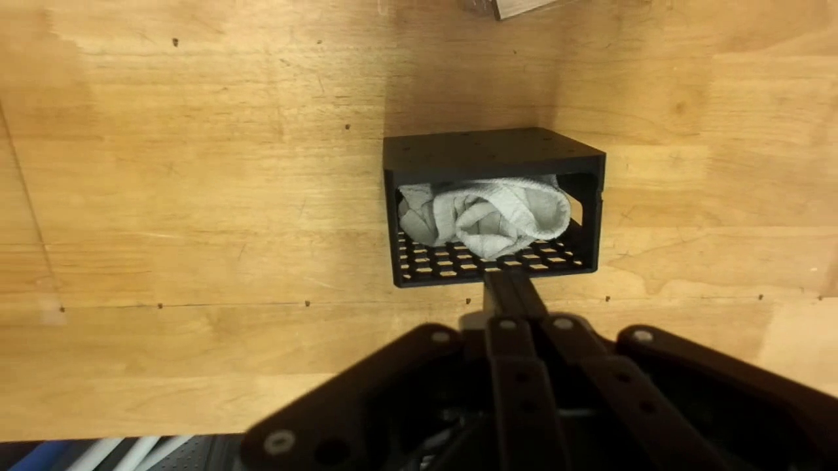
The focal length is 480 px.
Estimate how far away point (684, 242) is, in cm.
46.1
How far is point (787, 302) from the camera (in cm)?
49.2
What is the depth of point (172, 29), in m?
0.366
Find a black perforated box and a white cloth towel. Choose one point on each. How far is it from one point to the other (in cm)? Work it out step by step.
Black perforated box: pixel (528, 151), depth ~ 31.5 cm
White cloth towel: pixel (495, 213), depth ~ 31.6 cm
Gap across the image ~ 4.6 cm
Depth gap = 31.6 - 31.5 = 0.1 cm
Distance = sqrt(gap across the image**2 + depth gap**2) = sqrt(4.6**2 + 0.1**2) = 4.6 cm
